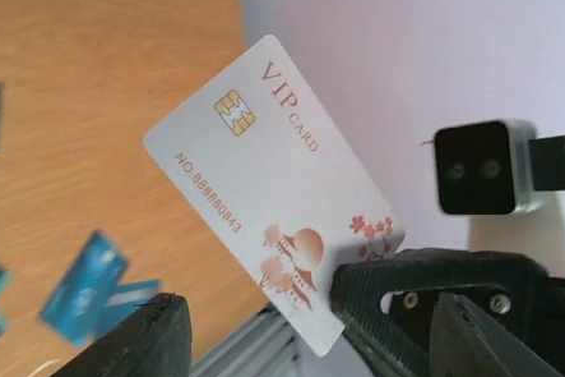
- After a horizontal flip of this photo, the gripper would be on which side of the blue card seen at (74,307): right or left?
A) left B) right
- A
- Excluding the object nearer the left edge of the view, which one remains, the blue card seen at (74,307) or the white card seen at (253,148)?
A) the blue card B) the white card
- B
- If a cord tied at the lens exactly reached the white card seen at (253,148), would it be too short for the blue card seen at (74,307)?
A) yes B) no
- A
